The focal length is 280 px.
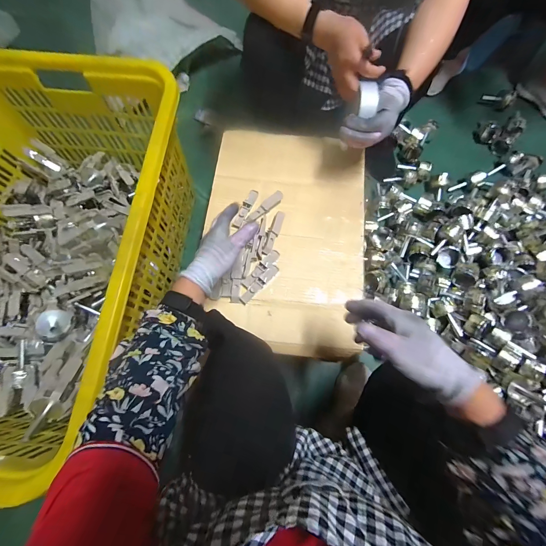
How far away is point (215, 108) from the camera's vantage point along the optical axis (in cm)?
100.9

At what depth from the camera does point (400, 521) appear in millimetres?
260

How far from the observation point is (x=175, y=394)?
13.43 inches

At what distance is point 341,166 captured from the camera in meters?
0.63

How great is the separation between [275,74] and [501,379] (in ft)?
3.12

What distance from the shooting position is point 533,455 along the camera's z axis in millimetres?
258

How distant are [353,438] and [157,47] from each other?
1.32 metres

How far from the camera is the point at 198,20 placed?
3.795 ft

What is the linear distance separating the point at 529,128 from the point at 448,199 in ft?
1.66

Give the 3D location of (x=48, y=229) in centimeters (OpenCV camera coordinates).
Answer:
(-59.0, -11.5, 73.0)

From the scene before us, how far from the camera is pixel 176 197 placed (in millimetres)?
738

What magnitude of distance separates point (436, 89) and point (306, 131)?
2.181 ft

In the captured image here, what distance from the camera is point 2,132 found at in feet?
2.39

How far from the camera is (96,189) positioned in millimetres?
753

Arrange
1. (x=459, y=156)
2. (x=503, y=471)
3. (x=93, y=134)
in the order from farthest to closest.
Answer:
(x=459, y=156), (x=93, y=134), (x=503, y=471)

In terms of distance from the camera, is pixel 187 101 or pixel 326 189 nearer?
pixel 326 189

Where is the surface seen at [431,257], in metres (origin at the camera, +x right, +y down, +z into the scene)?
(0.465, -0.044, 0.813)

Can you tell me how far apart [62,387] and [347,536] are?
58.4 cm

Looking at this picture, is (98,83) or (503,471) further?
(98,83)

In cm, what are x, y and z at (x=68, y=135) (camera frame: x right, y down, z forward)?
(-58.5, -39.4, 79.5)

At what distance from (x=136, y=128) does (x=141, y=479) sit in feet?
2.67

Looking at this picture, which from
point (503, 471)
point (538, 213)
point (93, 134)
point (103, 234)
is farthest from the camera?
point (538, 213)

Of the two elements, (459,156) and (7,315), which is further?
(459,156)
